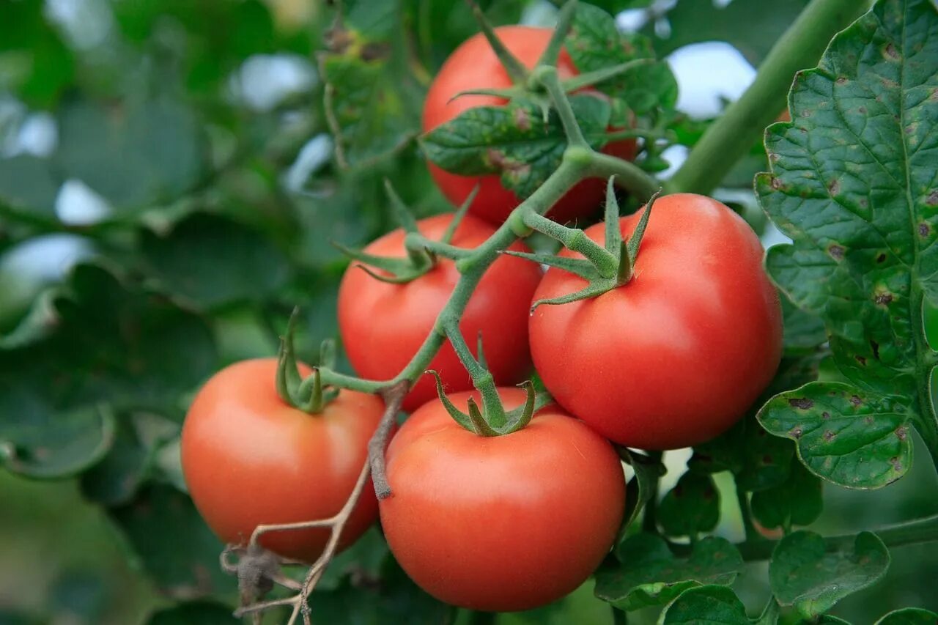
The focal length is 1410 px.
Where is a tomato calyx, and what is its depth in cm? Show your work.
Pixel: (596, 256)
Opposite edges: (503, 253), (647, 224)
Apparent size = √((647 - 503)² + (253 - 224)²) = 147 px
Physical size ≈ 4.1 cm
Distance from the camera = focal length · physical size / apparent size = 1410 · 4.1 / 147 = 39.3 cm
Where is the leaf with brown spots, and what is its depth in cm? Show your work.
Pixel: (843, 433)
Opposite edges: (766, 404), (911, 457)
Apparent size = √((911 - 766)² + (457 - 404)²) = 154 px
Physical size ≈ 4.3 cm
Distance from the camera = focal length · physical size / apparent size = 1410 · 4.3 / 154 = 39.4 cm
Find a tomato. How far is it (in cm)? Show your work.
Pixel: (665, 330)
Opposite edges: (579, 417), (757, 240)
Apparent size = √((757 - 579)² + (417 - 240)²) = 251 px
Physical size ≈ 7.0 cm
Distance from the camera = focal length · physical size / apparent size = 1410 · 7.0 / 251 = 39.3 cm
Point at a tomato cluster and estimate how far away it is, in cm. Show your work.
Pixel: (576, 351)
Opposite edges: (215, 530), (759, 261)
Apparent size = √((759 - 215)² + (530 - 261)²) = 607 px
Physical size ≈ 17.3 cm
Distance from the camera = focal length · physical size / apparent size = 1410 · 17.3 / 607 = 40.2 cm
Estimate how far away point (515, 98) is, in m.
0.444
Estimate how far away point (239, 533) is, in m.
0.432
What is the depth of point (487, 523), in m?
0.385
